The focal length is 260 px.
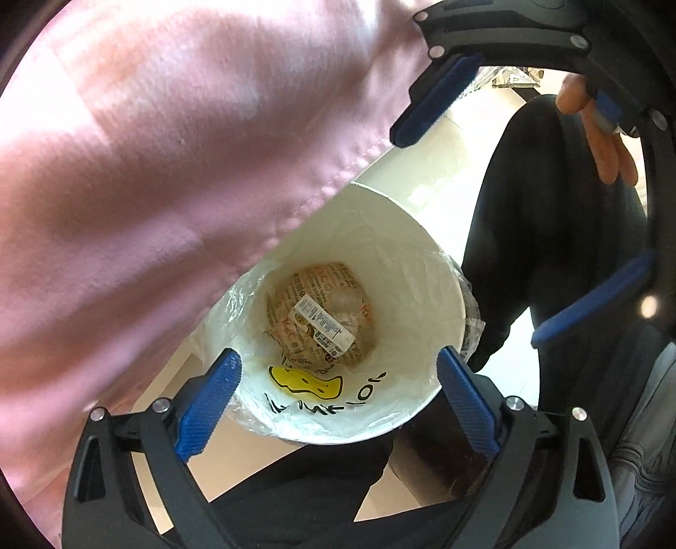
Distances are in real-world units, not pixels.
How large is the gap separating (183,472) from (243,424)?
6.02 inches

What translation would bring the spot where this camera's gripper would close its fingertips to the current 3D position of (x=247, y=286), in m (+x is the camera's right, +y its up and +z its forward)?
(-0.081, 0.030, 0.086)

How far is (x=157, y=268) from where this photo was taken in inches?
2.43

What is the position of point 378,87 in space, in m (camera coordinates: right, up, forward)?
(0.017, 0.089, 0.094)

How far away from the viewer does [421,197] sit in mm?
638

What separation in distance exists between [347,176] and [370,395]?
0.243m

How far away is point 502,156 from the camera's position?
0.778 feet

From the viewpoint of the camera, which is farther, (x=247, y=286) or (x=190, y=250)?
(x=247, y=286)

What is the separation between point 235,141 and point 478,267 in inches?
12.44

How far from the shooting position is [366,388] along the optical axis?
0.299 metres

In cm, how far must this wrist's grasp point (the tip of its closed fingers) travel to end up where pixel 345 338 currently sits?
31.5

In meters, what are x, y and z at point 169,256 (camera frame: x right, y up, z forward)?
(-0.051, 0.007, 0.064)

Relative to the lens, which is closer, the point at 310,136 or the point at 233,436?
the point at 310,136

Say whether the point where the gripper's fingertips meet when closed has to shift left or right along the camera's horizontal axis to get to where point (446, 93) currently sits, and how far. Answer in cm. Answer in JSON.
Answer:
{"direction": "right", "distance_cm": 4.3}

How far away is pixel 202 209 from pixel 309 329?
407mm

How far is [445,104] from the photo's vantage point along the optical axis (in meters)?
0.084

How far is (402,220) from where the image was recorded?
25.4cm

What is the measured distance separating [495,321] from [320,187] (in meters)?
0.300

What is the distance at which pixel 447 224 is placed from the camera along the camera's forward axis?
0.633 meters

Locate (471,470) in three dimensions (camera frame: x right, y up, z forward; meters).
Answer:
(0.167, -0.243, 0.233)

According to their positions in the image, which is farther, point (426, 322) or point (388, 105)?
point (426, 322)

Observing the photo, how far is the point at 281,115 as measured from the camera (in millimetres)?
66

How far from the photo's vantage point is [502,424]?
61 mm

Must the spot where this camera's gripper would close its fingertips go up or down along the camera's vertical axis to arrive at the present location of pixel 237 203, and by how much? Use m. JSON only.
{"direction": "up", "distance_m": 0.060}

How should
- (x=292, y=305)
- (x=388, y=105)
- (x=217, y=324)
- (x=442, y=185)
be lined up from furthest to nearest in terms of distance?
(x=442, y=185), (x=292, y=305), (x=217, y=324), (x=388, y=105)

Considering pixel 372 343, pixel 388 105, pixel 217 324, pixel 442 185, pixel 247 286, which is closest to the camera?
pixel 388 105

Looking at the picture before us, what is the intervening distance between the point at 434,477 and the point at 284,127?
44.0 cm
